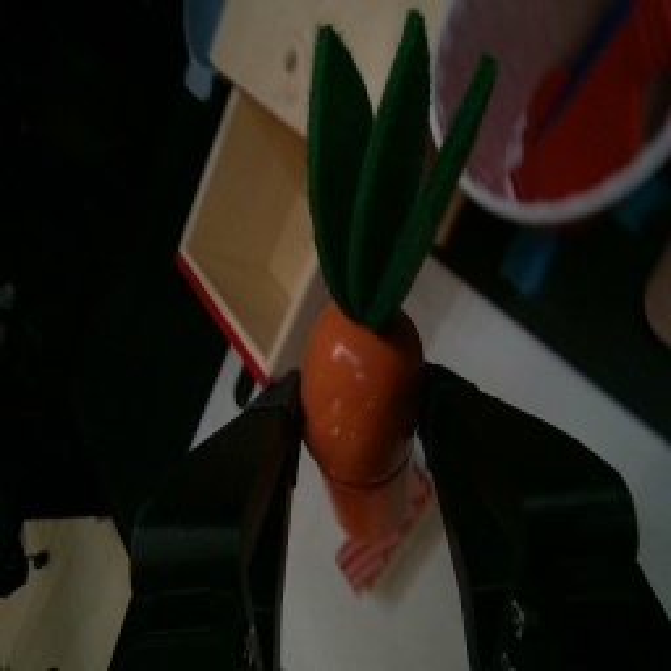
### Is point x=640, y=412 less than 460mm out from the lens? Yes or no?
yes

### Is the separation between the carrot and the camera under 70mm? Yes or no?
no

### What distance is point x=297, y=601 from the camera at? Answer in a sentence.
It's 367mm away.

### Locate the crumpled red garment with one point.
I can't see the crumpled red garment here.

